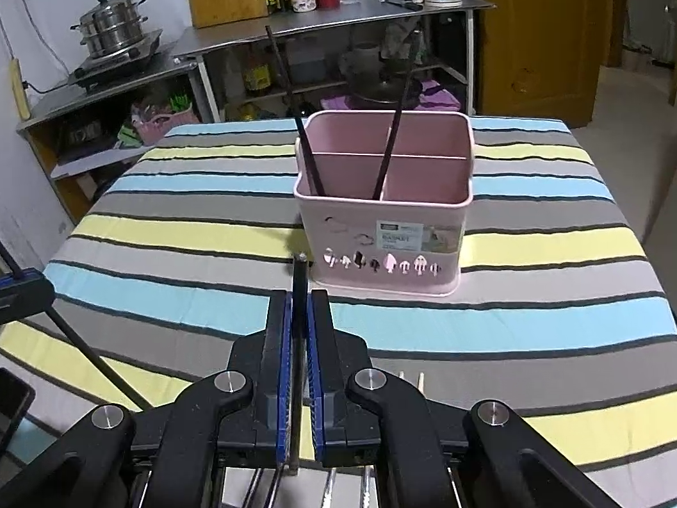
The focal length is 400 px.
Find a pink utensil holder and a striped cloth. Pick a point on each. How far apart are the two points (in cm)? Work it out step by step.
Pink utensil holder: at (383, 207), depth ≈ 29.9 cm
Striped cloth: at (553, 325), depth ≈ 27.9 cm
Gap across the image ≈ 18.9 cm
Depth gap = 29.9 − 27.9 = 2.0 cm
Total distance = √(gap across the image² + depth gap²) = √(18.9² + 2.0²) = 19.0 cm
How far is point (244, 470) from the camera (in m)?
0.245
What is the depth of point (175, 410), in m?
0.068
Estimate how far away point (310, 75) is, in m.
1.626
